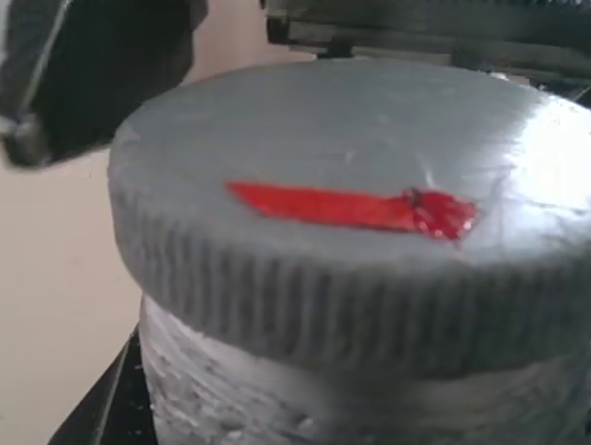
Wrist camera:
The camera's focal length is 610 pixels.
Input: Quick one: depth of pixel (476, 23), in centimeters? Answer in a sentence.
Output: Pixel (476, 23) lies at roughly 10.4 cm from the camera.
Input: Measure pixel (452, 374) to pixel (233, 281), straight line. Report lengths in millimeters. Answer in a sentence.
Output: The straight-line distance between pixel (452, 374) and pixel (233, 281) is 21 mm.
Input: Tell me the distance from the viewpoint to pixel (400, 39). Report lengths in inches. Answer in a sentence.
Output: Seen from the camera, pixel (400, 39) lies at a depth of 4.3 in.
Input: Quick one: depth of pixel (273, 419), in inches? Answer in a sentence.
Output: From the viewpoint of this photo, pixel (273, 419) is 2.1 in away.
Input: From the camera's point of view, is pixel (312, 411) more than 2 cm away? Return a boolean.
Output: True
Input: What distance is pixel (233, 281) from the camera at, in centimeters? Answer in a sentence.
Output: From where the picture was taken, pixel (233, 281) is about 5.2 cm away.
